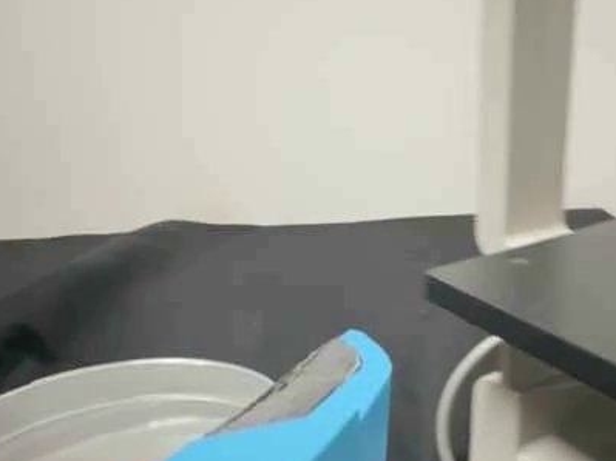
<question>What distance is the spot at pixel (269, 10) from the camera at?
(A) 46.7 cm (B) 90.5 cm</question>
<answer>(B) 90.5 cm</answer>
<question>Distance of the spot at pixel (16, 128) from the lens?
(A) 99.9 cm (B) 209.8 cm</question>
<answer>(A) 99.9 cm</answer>
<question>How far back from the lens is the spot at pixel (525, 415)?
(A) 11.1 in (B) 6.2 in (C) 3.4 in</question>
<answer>(A) 11.1 in</answer>
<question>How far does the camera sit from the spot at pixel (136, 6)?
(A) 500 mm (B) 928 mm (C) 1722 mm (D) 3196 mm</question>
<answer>(B) 928 mm</answer>
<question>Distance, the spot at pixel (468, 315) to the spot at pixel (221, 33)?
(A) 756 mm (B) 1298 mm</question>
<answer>(A) 756 mm</answer>
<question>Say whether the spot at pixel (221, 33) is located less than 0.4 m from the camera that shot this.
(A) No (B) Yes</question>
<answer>(A) No</answer>
